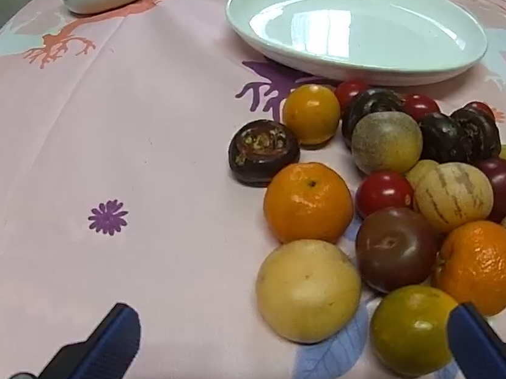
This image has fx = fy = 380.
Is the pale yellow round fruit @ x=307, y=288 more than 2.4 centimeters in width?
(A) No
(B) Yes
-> (B) Yes
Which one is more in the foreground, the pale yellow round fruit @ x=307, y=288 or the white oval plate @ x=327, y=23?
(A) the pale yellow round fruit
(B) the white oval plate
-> (A) the pale yellow round fruit
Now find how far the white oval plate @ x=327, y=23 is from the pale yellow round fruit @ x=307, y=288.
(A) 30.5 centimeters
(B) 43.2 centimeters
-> (A) 30.5 centimeters
